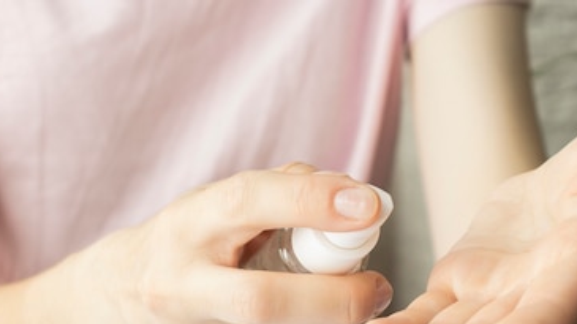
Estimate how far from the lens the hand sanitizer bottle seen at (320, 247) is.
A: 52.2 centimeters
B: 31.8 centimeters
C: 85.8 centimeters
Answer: A
